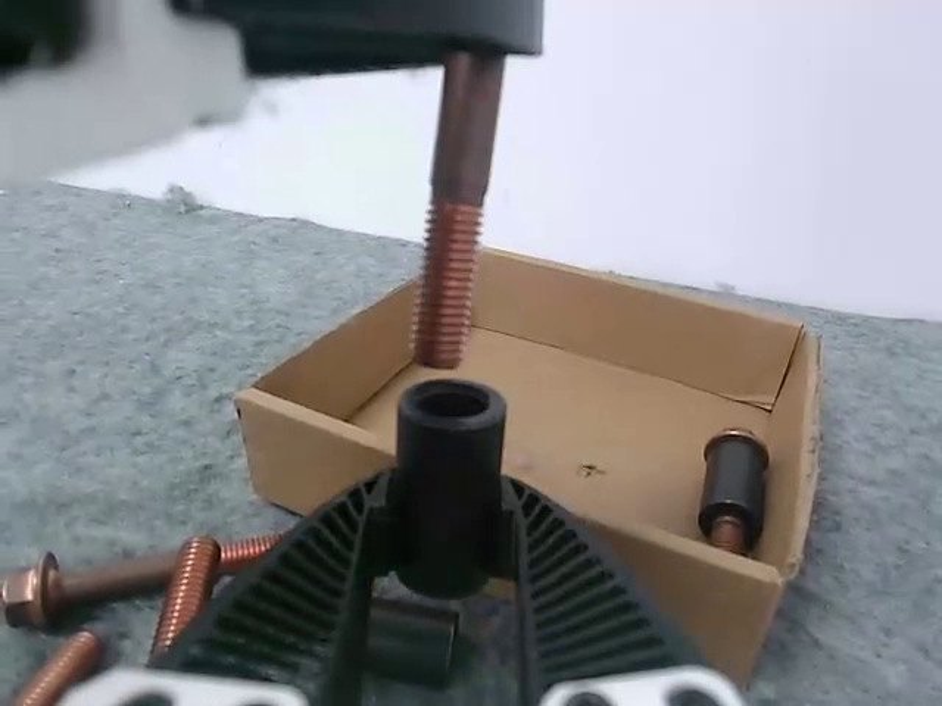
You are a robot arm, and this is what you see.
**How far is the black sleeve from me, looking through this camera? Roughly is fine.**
around 106 millimeters

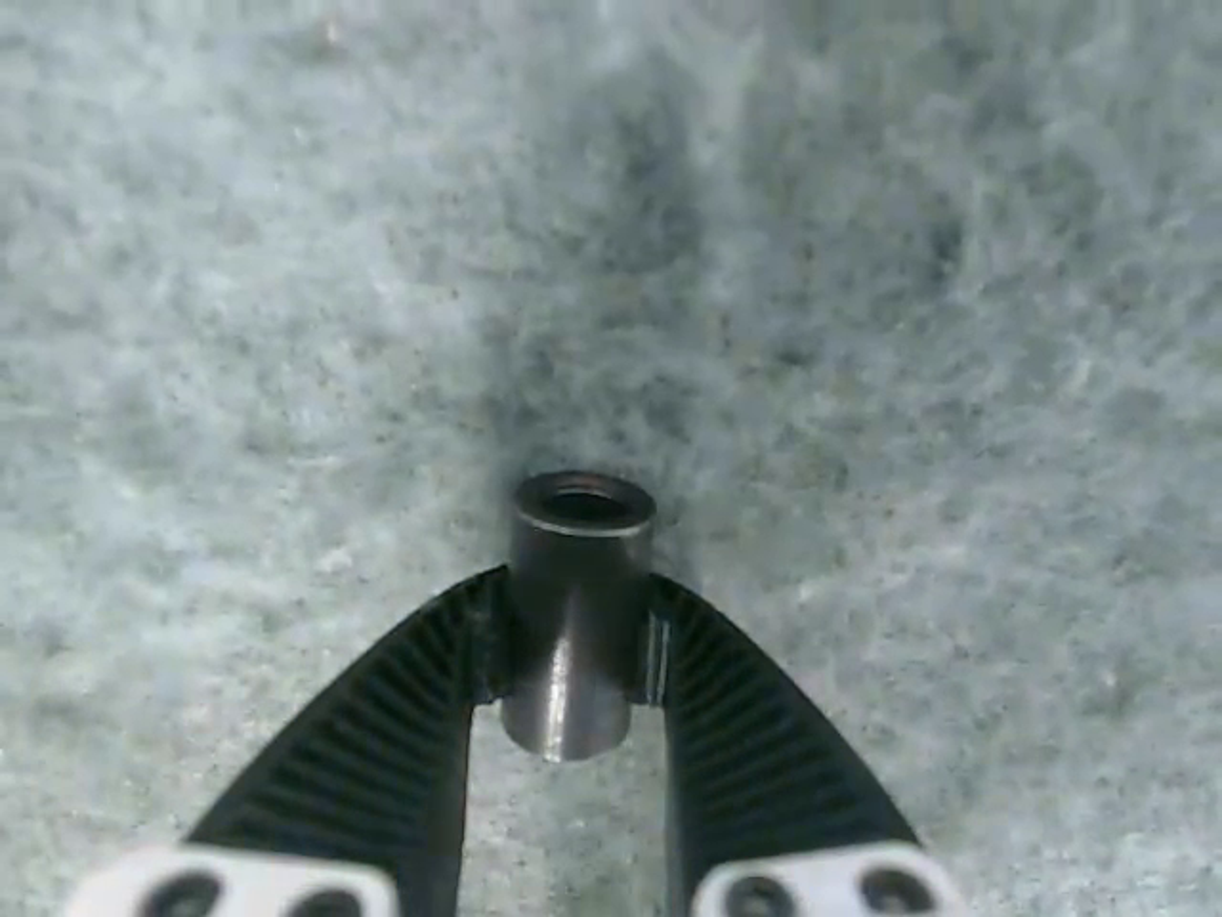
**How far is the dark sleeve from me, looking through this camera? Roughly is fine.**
around 105 millimeters

